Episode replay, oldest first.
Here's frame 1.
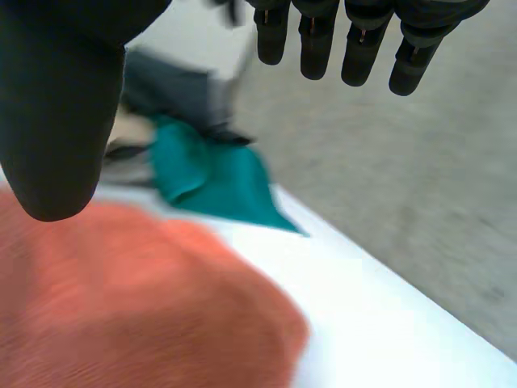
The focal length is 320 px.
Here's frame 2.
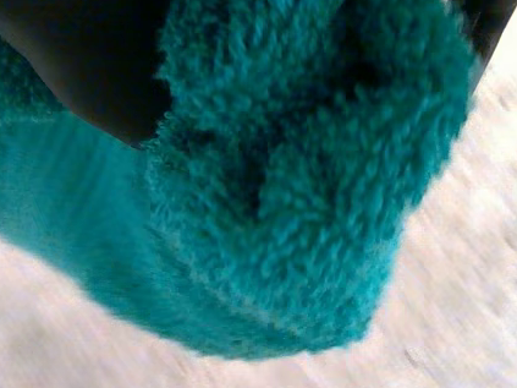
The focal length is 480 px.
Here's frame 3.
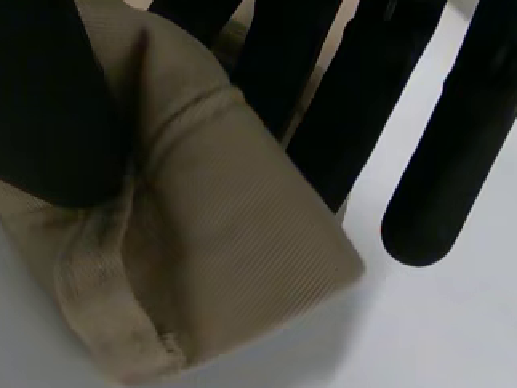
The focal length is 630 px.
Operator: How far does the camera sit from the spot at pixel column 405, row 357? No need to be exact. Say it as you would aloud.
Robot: Seventeen centimetres.
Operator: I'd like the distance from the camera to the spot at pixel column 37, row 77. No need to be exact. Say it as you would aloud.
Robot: Seven centimetres.
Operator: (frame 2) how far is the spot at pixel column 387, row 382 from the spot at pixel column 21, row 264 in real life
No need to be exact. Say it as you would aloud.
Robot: Thirty-seven centimetres.
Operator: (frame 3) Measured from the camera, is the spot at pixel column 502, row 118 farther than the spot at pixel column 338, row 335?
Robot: No.
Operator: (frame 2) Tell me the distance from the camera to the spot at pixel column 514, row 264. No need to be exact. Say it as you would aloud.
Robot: Fifty-two centimetres.
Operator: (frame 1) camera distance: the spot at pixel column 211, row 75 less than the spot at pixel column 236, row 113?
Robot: Yes.
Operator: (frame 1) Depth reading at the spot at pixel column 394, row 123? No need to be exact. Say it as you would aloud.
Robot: Sixty-four centimetres.
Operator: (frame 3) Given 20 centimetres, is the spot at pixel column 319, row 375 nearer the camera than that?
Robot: Yes.
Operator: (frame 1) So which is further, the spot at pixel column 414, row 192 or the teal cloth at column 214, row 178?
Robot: The spot at pixel column 414, row 192.
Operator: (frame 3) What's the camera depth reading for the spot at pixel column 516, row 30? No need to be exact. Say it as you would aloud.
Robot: Twelve centimetres.
